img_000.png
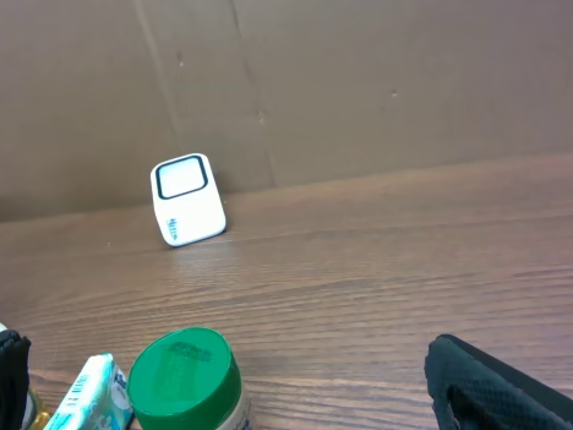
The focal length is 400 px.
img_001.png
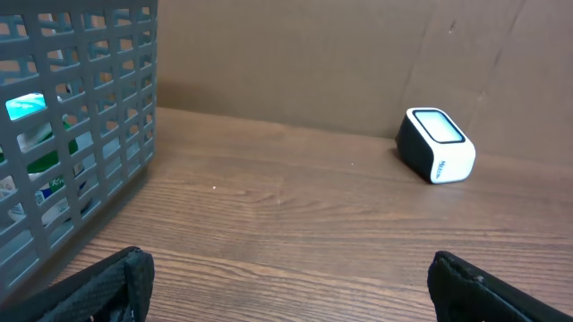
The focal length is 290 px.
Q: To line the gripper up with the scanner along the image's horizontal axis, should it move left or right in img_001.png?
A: Right
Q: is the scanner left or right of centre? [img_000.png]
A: Left
